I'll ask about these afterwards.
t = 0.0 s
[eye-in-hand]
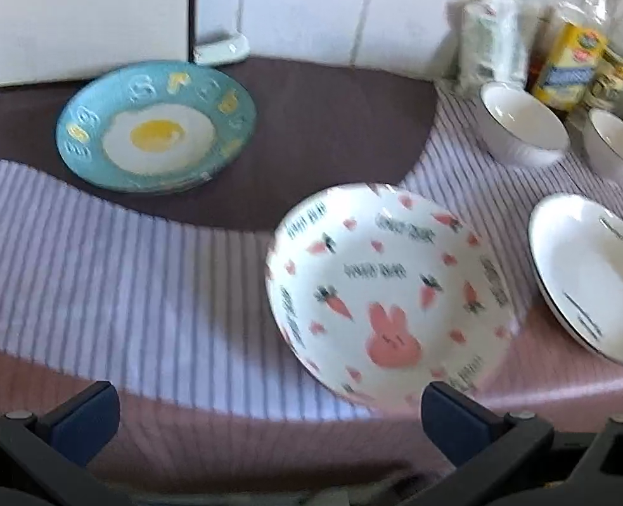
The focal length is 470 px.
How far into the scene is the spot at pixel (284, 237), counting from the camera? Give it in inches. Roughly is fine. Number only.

15

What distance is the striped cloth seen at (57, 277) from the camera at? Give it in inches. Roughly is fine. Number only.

14

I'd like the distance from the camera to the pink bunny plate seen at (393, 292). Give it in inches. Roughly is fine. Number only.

15

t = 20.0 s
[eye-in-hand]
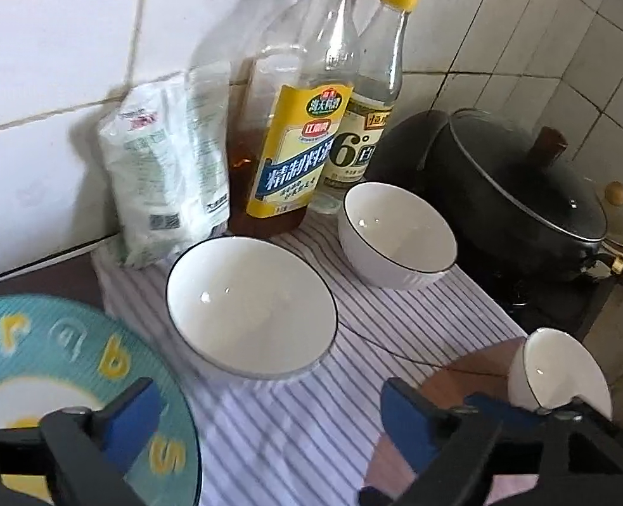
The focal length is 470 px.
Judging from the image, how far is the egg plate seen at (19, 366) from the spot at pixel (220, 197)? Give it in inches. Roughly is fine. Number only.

8

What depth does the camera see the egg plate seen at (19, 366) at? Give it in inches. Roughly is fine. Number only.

10

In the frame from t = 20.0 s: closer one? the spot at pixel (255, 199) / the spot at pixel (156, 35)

spot at pixel (156, 35)

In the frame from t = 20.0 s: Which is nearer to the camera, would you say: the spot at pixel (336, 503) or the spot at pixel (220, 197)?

spot at pixel (336, 503)

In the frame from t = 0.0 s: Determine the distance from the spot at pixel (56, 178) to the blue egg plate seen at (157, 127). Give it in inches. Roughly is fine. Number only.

5

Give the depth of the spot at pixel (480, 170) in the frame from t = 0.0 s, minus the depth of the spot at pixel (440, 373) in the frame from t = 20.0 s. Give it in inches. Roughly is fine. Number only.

4

